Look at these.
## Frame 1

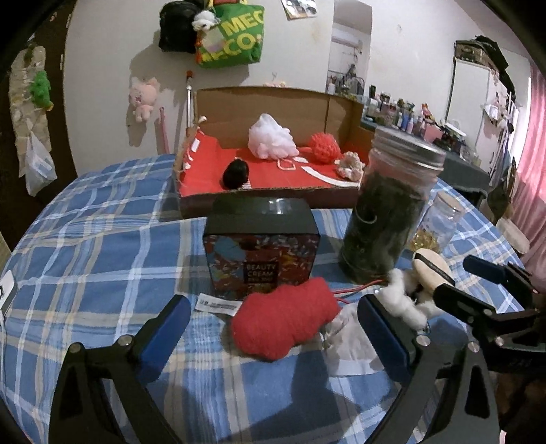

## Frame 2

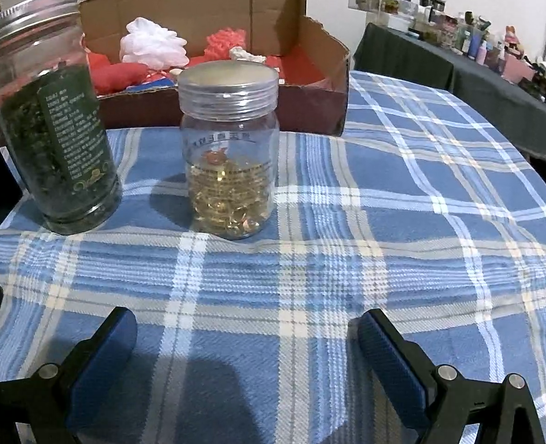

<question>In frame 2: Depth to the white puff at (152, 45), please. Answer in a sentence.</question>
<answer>Its depth is about 28.9 centimeters.</answer>
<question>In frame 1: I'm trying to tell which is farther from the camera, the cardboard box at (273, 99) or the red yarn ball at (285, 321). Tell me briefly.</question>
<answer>The cardboard box.</answer>
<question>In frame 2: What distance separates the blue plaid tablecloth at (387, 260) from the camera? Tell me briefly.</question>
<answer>13.3 centimeters from the camera.</answer>
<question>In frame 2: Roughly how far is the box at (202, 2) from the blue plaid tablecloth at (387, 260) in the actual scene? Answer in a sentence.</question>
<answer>I get 42.0 centimeters.</answer>
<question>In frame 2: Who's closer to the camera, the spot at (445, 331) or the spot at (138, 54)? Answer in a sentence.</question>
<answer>That's the spot at (445, 331).</answer>
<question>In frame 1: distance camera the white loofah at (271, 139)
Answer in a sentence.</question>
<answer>It's about 33.2 centimeters away.</answer>
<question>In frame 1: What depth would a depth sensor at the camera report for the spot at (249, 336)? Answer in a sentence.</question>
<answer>The camera is 10.9 centimeters from the spot at (249, 336).</answer>
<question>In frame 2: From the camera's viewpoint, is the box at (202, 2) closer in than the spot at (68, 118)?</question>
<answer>no</answer>
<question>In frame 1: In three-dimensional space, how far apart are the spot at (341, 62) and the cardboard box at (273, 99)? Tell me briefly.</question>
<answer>Approximately 108.6 centimeters.</answer>
